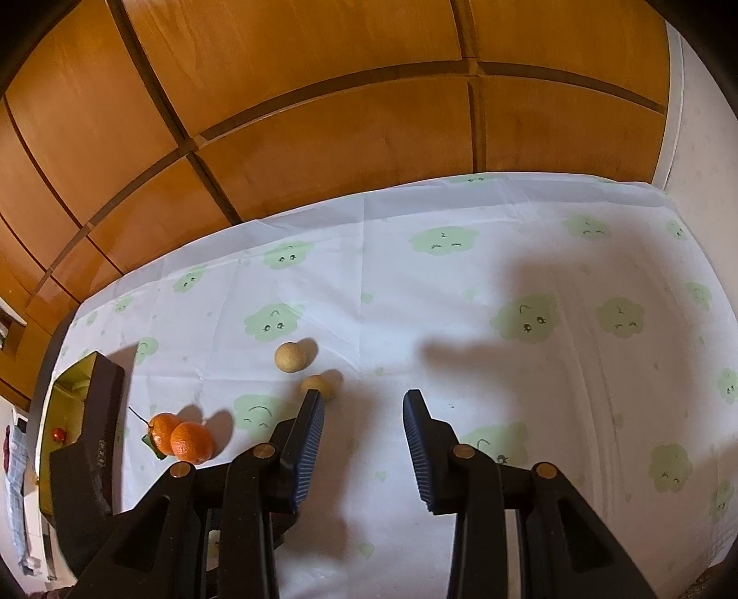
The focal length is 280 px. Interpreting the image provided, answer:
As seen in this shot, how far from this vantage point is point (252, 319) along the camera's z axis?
28.2 cm

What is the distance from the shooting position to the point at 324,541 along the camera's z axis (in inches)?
6.06

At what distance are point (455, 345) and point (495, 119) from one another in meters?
0.294

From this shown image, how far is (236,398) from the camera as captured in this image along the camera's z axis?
0.773 feet

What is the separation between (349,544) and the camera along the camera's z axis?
15.0 centimetres

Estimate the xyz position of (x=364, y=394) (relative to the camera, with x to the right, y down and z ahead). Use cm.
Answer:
(0.1, 5.6, 21.2)

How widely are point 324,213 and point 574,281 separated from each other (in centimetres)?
30.3

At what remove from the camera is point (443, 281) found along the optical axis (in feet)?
0.820

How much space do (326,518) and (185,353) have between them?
236 millimetres

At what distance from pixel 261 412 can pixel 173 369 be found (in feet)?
0.463

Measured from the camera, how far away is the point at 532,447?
0.517 ft

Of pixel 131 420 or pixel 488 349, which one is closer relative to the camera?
pixel 488 349

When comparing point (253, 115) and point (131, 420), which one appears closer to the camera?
point (131, 420)

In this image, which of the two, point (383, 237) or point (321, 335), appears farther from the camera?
point (383, 237)

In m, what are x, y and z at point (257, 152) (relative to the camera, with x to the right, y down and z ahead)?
(-0.142, -0.229, 0.314)

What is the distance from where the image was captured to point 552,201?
0.272 metres

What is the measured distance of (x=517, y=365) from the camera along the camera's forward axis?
0.632ft

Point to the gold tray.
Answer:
(87,406)
